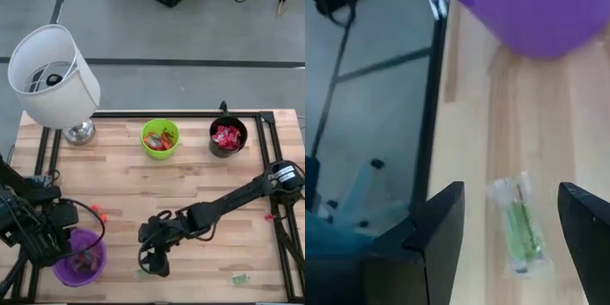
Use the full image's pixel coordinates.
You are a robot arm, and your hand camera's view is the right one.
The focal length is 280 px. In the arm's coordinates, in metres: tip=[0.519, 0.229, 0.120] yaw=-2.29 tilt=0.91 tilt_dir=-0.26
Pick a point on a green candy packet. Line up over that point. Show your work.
Green candy packet: at (519, 229)
Where the gripper would land: (583, 233)
Gap right in the image: about -0.047 m
Gap up in the image: about 0.005 m
Image right, in the arm's axes = (cos(yaw), sin(yaw)) = (cos(-2.29), sin(-2.29)) = (-0.659, -0.752)
Image up, in the arm's axes = (-sin(yaw), cos(yaw)) = (0.752, -0.659)
Move = gap right * image right + gap up * image up = -0.047 * (-0.659, -0.752) + 0.005 * (0.752, -0.659) = (0.035, 0.032) m
New position = tip + move = (0.519, 0.229) + (0.035, 0.032) = (0.554, 0.261) m
Length of the move = sqrt(0.035^2 + 0.032^2) = 0.047 m
Lined up before the move (within 0.02 m)? 0.047 >= 0.02, so no
